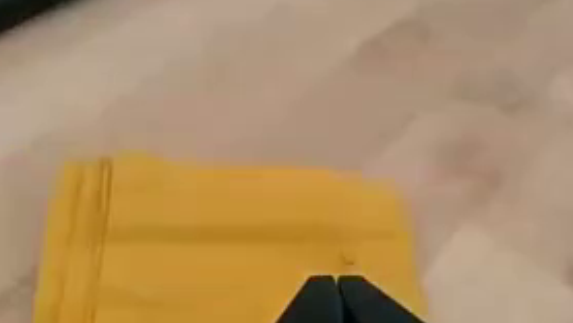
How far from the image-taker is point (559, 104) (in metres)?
0.320

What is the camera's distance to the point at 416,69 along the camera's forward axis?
1.065ft

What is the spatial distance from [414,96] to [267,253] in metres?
0.108

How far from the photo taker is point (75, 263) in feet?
0.815

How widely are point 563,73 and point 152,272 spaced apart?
0.735 ft

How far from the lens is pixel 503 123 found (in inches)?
12.07

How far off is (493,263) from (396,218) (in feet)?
0.139

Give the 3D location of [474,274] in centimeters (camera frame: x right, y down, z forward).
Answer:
(7.4, 4.5, 26.6)

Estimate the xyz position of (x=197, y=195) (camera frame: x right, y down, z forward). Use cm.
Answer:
(-3.7, 1.4, 27.3)

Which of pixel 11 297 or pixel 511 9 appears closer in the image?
pixel 11 297

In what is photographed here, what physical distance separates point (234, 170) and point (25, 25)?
0.160m

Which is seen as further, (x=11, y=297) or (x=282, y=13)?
(x=282, y=13)

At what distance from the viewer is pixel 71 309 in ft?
0.775

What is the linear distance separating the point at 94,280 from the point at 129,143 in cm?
8.2

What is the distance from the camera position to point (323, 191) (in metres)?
0.281

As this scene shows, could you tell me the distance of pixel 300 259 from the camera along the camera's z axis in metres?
0.260

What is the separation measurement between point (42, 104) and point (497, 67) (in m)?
0.223

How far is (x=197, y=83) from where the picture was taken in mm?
335

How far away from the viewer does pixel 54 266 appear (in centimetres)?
24.8

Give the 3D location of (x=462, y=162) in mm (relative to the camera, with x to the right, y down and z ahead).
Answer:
(76, 1, 295)
